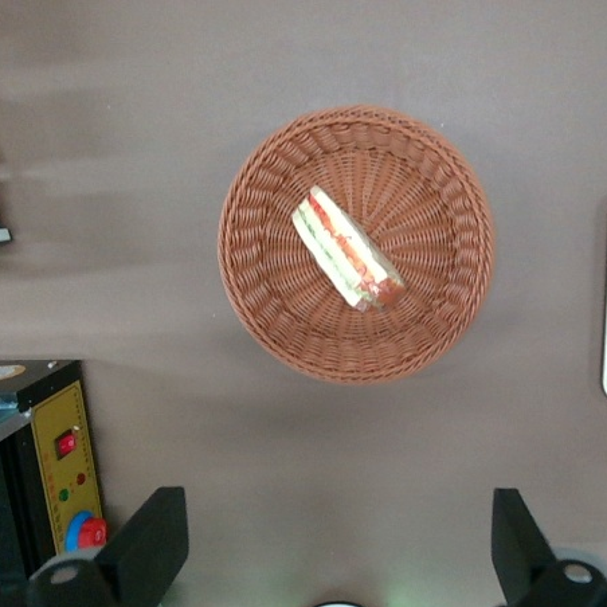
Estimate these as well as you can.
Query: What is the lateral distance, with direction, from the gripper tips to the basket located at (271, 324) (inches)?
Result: 4.4 left
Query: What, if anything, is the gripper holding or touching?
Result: The gripper does not appear to be holding anything.
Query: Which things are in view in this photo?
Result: A wicker basket, a wrapped sandwich, a black and yellow device with a red switch, and two dark gripper fingers are in view on a grey surface.
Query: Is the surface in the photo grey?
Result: Yes, it is grey.
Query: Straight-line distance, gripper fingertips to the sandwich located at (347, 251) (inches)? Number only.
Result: 14.4
